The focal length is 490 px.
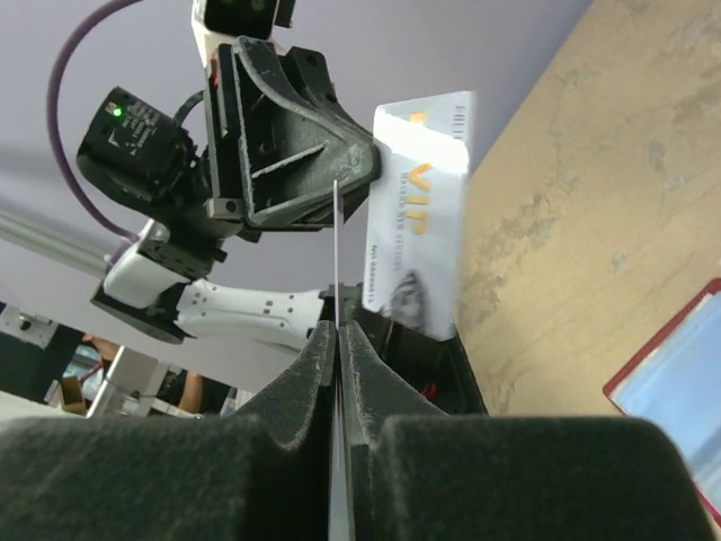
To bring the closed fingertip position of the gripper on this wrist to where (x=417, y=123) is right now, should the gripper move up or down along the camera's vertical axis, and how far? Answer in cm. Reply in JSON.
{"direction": "up", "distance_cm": 7.2}

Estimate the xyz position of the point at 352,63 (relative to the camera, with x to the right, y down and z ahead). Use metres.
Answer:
(-0.012, -0.284, 0.675)

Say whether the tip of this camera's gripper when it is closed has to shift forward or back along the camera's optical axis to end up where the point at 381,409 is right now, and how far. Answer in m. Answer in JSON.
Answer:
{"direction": "back", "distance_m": 0.069}

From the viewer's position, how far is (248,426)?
0.034m

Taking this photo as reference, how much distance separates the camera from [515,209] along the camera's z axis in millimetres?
568

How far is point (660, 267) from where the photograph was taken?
357 mm

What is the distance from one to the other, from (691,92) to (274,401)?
456mm

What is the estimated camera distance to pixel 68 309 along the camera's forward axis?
100.0 centimetres

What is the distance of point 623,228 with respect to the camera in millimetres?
407

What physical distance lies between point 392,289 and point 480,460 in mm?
160

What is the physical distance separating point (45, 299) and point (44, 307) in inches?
1.02

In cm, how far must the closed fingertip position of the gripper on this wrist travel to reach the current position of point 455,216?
5.8

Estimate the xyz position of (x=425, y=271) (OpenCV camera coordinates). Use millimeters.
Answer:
(23, 0, 181)

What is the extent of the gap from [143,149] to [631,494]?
0.324 metres

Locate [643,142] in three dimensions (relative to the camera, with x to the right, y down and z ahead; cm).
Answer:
(24.1, -10.9, 42.5)

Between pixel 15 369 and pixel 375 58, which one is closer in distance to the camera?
pixel 375 58

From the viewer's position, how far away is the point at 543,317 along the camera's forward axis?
0.449 metres

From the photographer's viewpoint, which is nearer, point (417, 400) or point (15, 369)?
point (417, 400)

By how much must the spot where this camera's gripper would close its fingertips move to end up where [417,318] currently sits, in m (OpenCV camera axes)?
(0.028, 0.000, 0.034)

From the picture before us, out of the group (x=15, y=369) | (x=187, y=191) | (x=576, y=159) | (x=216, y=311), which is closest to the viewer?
(x=187, y=191)

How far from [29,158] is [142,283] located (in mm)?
399

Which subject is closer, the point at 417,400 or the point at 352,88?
the point at 417,400

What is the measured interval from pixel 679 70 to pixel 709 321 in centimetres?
23.9

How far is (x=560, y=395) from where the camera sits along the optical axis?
15.41 inches

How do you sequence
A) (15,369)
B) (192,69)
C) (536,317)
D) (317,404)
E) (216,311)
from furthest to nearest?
(15,369)
(192,69)
(216,311)
(536,317)
(317,404)

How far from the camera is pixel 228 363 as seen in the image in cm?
100.1

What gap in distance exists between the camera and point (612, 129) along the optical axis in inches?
18.57
